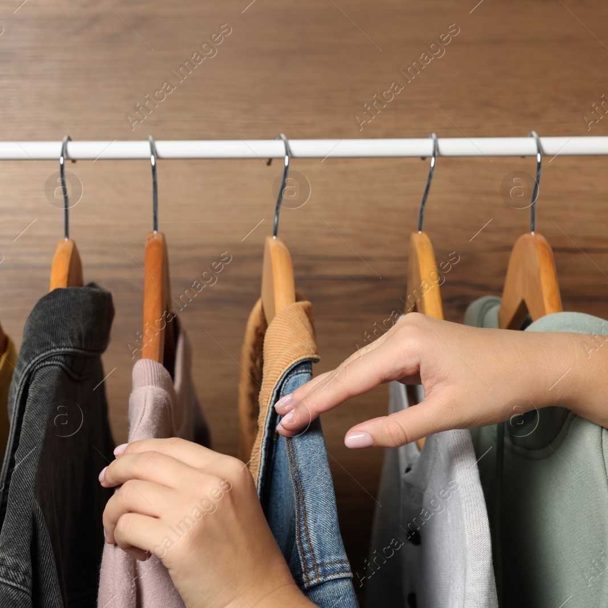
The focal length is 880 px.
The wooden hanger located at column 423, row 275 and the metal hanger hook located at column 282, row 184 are 10.2 cm apart.
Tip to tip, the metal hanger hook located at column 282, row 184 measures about 6.5 cm.
